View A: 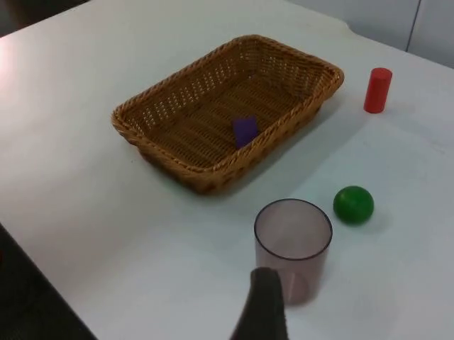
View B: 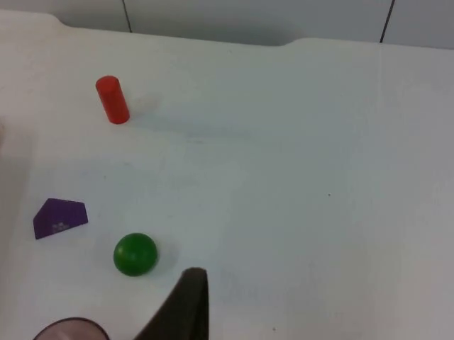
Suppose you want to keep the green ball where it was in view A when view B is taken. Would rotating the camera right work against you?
yes
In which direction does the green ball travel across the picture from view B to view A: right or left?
right
